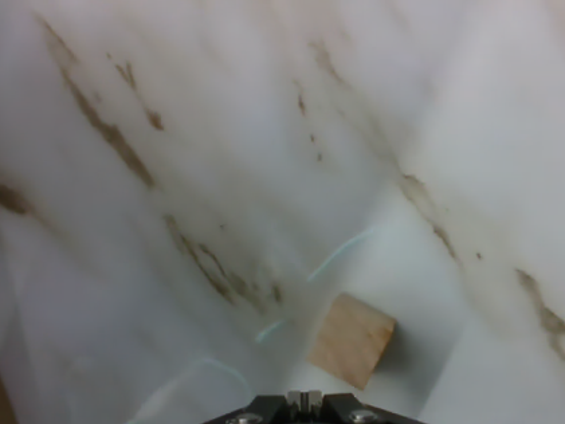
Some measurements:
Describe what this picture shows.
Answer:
A small wooden block sits on a white marble-patterned surface with brown veins, just ahead of a dark gripper at the bottom edge.
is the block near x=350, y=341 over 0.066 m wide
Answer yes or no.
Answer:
No.
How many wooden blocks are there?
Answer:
one
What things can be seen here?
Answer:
wooden block, marble-patterned surface, gripper
